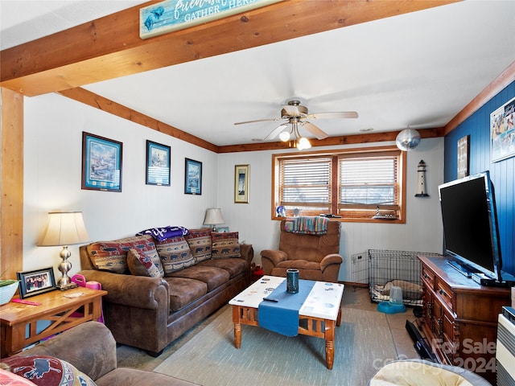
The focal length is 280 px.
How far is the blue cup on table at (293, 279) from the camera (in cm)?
280.1
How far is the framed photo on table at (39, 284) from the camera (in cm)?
223.6
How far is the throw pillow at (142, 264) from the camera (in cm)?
271.1
